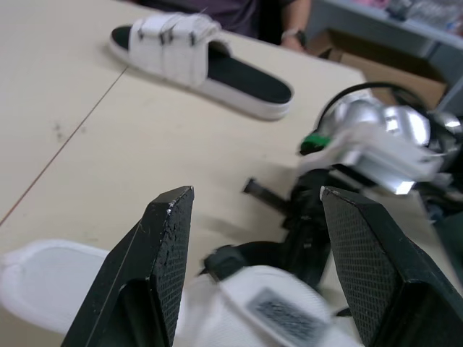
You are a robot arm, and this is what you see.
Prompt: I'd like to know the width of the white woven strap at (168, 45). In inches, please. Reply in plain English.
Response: Best guess: 3.9 in.

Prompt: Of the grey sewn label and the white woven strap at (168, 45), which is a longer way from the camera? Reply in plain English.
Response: That's the white woven strap.

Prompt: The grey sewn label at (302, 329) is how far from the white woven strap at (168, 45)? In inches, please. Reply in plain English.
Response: That's roughly 13.2 in.

